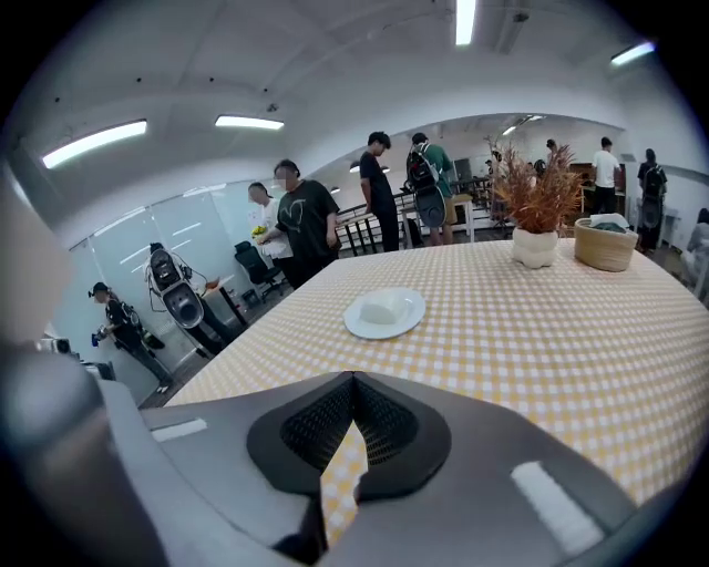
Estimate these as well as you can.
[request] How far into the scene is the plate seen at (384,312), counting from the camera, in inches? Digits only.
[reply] 12.6
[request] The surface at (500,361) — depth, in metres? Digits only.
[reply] 0.155
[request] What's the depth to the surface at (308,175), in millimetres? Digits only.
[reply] 3431
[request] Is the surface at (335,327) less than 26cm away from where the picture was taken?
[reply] no
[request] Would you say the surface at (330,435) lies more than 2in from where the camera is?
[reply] yes
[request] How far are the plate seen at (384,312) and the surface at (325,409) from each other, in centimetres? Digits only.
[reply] 25.9
